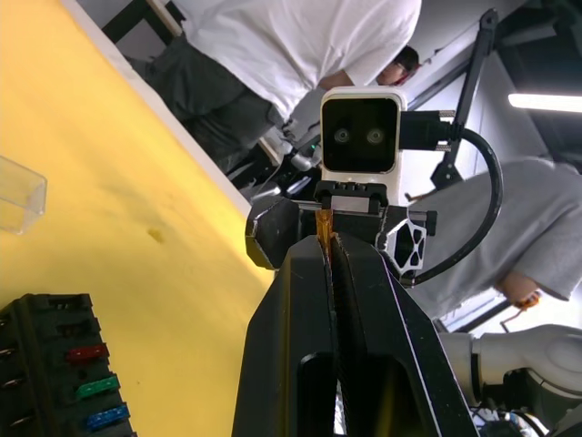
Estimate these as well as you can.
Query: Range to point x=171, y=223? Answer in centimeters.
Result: I'd estimate 38.7 centimeters.
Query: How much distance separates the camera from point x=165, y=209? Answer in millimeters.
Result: 394 millimeters from the camera.
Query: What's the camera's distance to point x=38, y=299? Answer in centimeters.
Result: 17.9 centimeters or so.
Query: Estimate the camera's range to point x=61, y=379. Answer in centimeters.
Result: Point x=61, y=379 sits about 16.2 centimeters away.
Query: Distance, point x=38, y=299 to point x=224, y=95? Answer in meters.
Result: Around 0.862 meters, point to point.
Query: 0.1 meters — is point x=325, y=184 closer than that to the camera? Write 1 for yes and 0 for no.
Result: 0
